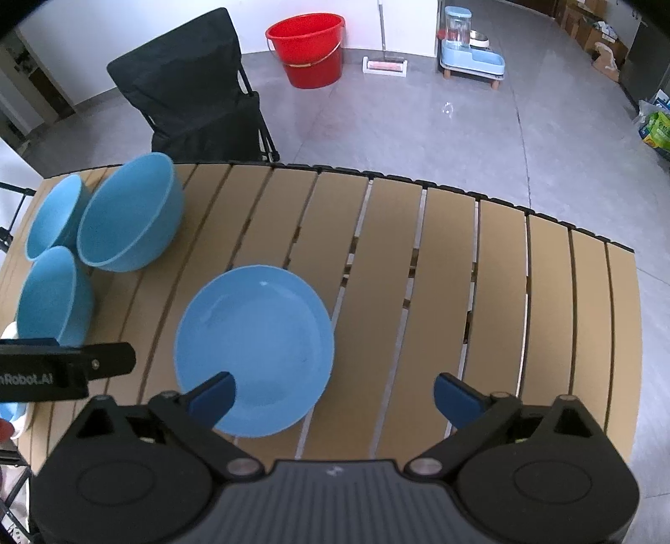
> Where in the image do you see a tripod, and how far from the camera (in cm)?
I can't tell, because I don't see any tripod.
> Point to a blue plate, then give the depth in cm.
(x=256, y=347), 25.7 cm
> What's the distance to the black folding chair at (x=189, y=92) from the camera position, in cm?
62.2 cm
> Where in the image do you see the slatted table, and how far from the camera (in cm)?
(x=503, y=293), 25.4 cm
